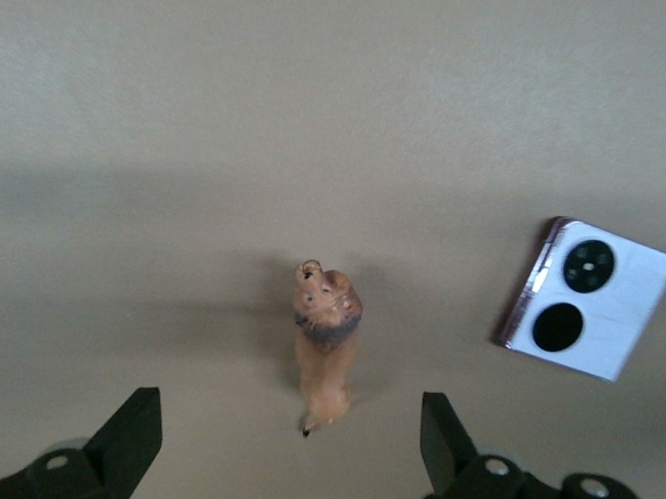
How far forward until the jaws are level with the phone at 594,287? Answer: It's 10.0 cm.
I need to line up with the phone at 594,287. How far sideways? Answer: Estimate: 17.3 cm to the right.
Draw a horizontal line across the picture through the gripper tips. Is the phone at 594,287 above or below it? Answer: The phone at 594,287 appears above the gripper tips in the picture.
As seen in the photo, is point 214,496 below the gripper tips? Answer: Yes.
